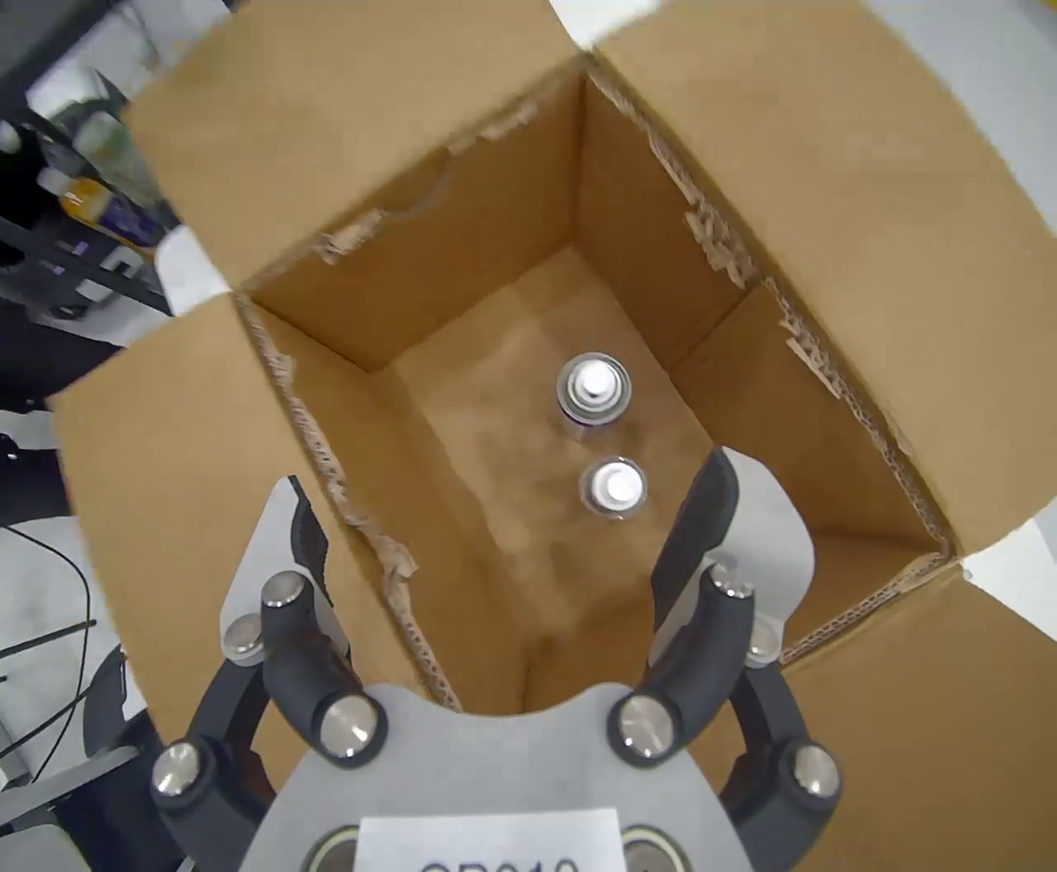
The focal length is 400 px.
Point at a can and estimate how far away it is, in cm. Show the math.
Location: (592, 382)
Edges: (575, 358), (609, 424)
Size in the image = √((609 − 575)² + (424 − 358)²) = 74 px
Physical size ≈ 4.5 cm
Depth = focal length × physical size ÷ size in the image = 400 × 4.5 ÷ 74 = 24.3 cm
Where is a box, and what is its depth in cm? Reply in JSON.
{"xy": [434, 204], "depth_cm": 23.2}
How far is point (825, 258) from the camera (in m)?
0.176
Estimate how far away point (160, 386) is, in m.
0.209
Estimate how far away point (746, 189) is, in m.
0.185
